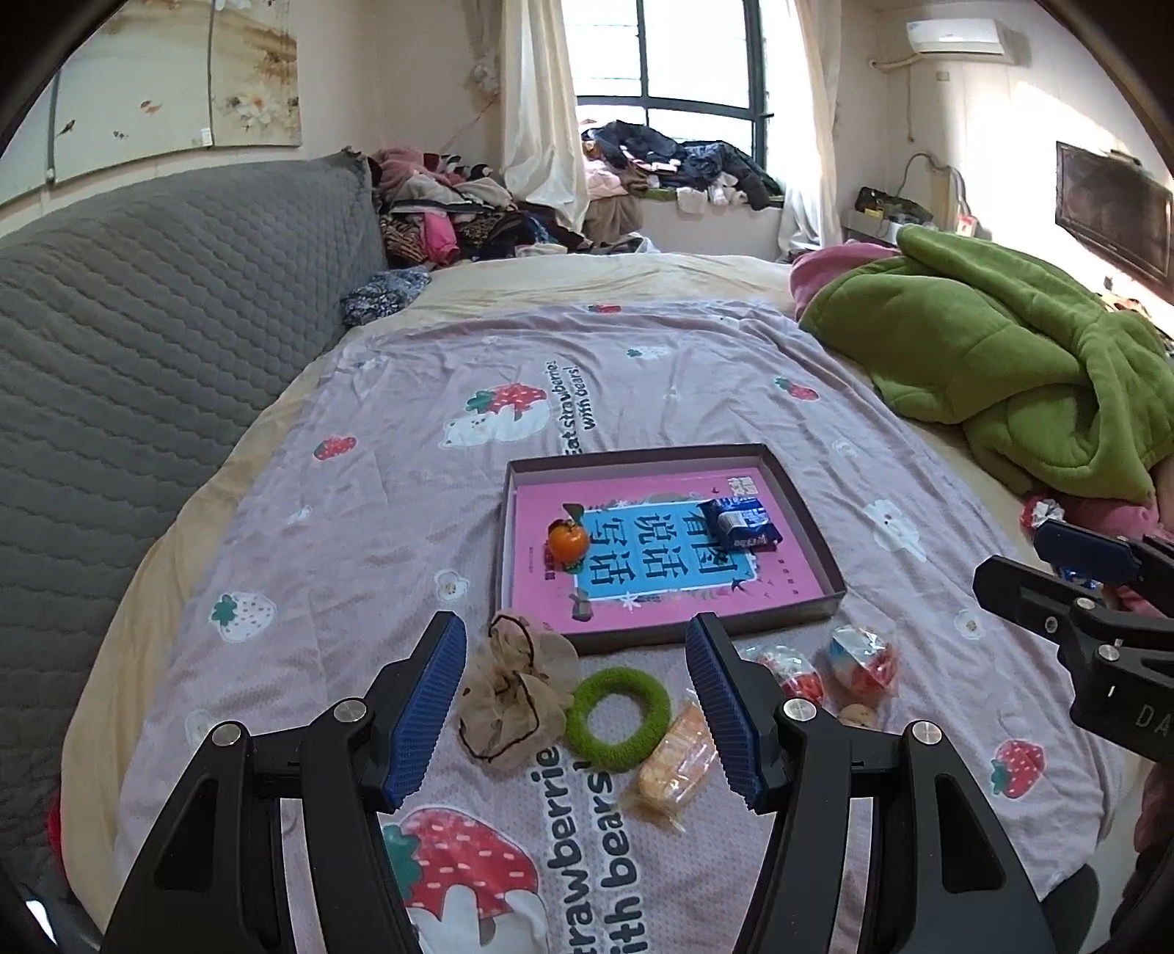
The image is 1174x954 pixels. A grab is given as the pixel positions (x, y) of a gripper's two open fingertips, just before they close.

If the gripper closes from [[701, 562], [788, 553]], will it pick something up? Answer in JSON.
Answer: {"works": false, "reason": "misses"}

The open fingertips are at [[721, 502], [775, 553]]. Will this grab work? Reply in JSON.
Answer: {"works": true}

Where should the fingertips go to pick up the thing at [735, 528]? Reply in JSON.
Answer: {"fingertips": [[692, 519], [773, 517]]}

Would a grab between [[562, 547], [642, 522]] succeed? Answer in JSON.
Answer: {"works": false, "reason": "finger_hits_object"}

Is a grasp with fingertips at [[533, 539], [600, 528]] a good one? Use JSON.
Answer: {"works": true}

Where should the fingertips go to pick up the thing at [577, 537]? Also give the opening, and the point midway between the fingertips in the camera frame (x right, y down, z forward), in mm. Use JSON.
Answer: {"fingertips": [[538, 536], [595, 531]], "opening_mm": 55, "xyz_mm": [-13, 28, 432]}

